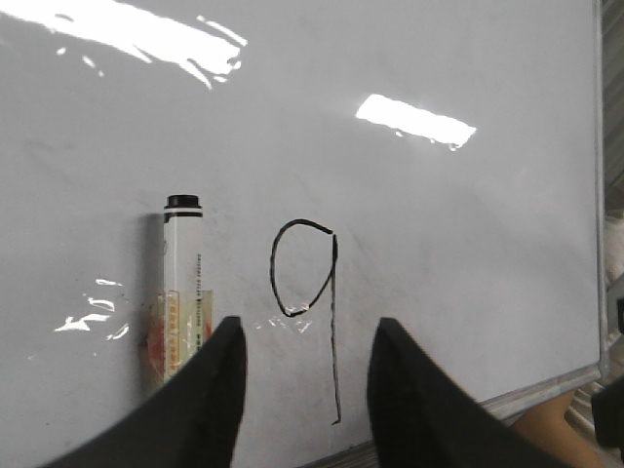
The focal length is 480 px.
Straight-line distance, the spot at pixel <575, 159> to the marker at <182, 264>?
The distance is about 50.3 cm.
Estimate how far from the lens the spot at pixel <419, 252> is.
I'd say 34.1 cm.
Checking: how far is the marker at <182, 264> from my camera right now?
Looks like 19.7 cm.
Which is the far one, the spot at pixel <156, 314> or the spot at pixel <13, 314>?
The spot at pixel <156, 314> is farther.
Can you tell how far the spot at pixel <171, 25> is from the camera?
Depth: 21.4 cm.
